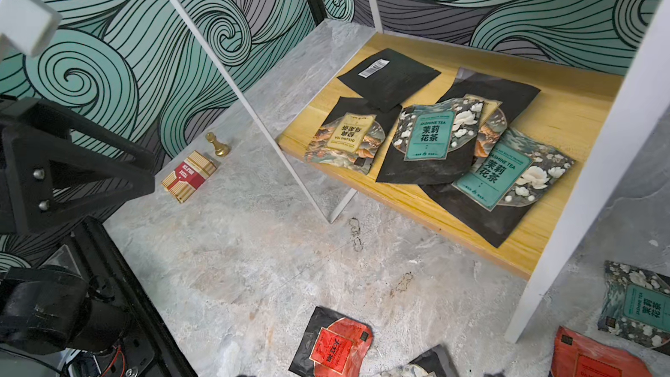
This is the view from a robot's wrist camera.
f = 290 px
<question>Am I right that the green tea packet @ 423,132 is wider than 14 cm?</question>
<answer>no</answer>
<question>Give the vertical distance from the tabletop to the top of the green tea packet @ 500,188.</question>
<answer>around 17.2 cm</answer>
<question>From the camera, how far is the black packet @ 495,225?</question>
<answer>around 20.6 cm</answer>
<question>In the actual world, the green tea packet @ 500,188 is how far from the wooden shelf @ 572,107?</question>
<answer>around 9.7 cm</answer>
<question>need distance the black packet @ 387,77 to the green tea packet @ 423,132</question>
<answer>around 9.3 cm</answer>
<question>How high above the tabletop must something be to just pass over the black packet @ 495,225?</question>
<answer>around 17.2 cm</answer>
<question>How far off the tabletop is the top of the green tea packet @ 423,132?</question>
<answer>around 17.9 cm</answer>
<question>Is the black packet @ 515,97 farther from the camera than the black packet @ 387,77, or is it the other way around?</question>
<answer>the black packet @ 387,77</answer>
